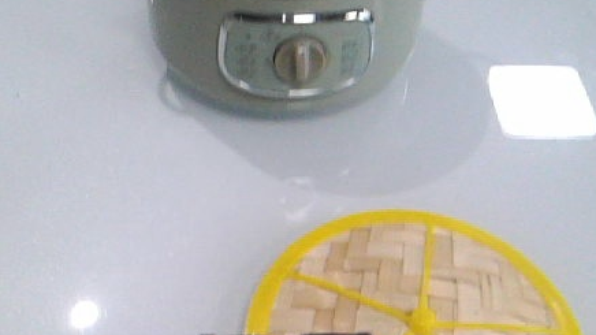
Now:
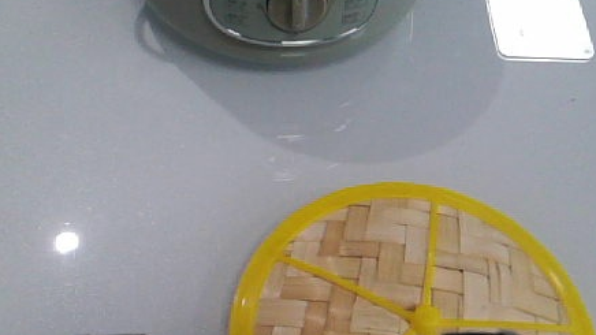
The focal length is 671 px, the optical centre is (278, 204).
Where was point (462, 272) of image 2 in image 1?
[456, 283]
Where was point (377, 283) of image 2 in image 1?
[378, 293]
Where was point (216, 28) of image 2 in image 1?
[230, 83]
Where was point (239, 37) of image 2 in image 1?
[250, 90]
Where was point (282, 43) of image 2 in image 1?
[288, 92]
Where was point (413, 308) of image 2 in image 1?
[411, 312]
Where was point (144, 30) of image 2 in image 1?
[166, 90]
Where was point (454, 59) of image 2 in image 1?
[443, 110]
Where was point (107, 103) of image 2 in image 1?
[133, 151]
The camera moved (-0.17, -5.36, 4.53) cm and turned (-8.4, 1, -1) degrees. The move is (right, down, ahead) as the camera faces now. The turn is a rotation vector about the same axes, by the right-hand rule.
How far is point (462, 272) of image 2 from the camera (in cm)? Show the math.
Same point in image 1: (456, 283)
Lens distortion: small
With the camera's turn undone = (456, 283) rotated by (8.4, -1, 1) degrees = (442, 187)
Shift in y = 187 - 272 = -85 px
Pixels from centre = 187 - 204 = -17 px
Depth = (focal length · move down - pixels from centre · move ahead) / shift = (671 · (-5.36) - (-17) · 4.53) / (-85) = (-3596.56 - (-77.01)) / (-85) = -3519.55 / (-85) = 41.4 cm
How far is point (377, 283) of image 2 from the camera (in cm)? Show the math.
Same point in image 1: (378, 293)
Lens distortion: small
With the camera's turn undone = (378, 293) rotated by (8.4, -1, 1) degrees = (365, 196)
Shift in y = 196 - 283 = -87 px
Pixels from centre = 196 - 204 = -8 px
Depth = (focal length · move down - pixels from centre · move ahead) / shift = (671 · (-5.36) - (-8) · 4.53) / (-87) = (-3596.56 - (-36.24)) / (-87) = -3560.32 / (-87) = 40.9 cm
